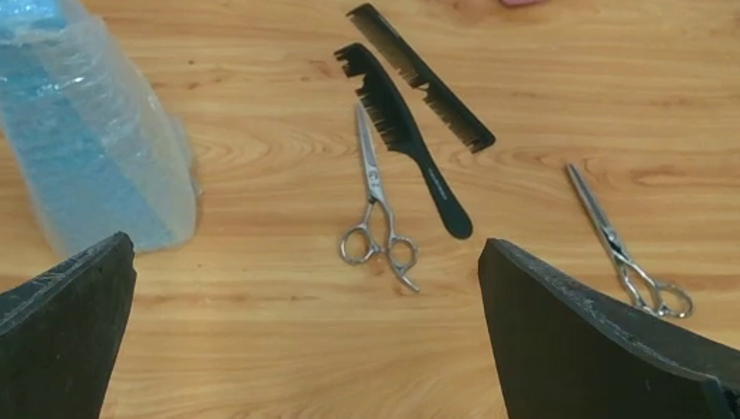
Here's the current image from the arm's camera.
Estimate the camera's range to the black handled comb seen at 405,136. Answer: 514 mm
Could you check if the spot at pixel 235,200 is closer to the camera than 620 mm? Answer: yes
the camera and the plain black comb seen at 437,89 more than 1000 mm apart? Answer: no
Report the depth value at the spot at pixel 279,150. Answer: 488 mm
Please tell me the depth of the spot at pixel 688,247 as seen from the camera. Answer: 511 mm
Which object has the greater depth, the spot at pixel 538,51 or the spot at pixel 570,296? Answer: the spot at pixel 538,51
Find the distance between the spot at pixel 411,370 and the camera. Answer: 426 mm
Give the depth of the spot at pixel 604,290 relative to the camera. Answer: 480 mm
